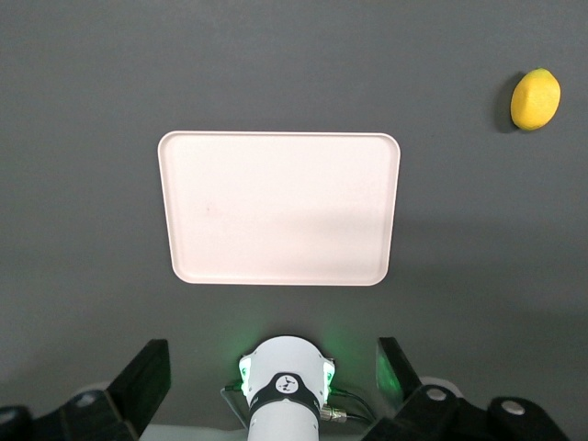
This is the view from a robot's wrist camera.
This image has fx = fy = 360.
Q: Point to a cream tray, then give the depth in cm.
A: x=280, y=209, 58.3 centimetres
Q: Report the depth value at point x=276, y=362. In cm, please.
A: Point x=276, y=362 lies at roughly 60.0 centimetres from the camera.
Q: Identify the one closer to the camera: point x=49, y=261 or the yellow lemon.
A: Of point x=49, y=261 and the yellow lemon, the lower depth value goes to the yellow lemon.
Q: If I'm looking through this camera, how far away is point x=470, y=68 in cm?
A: The camera sees point x=470, y=68 at a depth of 49.7 centimetres.
